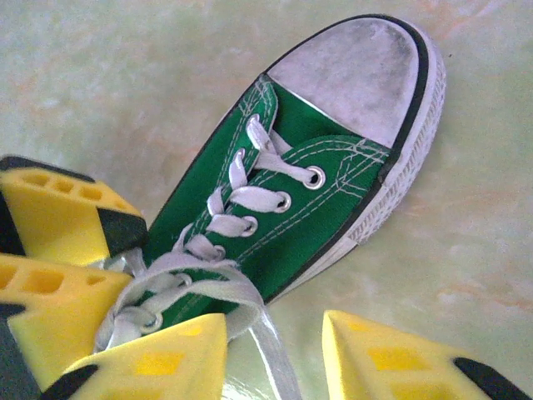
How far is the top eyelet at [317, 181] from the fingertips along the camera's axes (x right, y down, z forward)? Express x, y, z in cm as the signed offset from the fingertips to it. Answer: [1.7, -4.4, 3.0]
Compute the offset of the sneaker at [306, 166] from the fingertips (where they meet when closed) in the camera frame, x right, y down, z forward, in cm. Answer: [1.3, -5.0, 3.2]
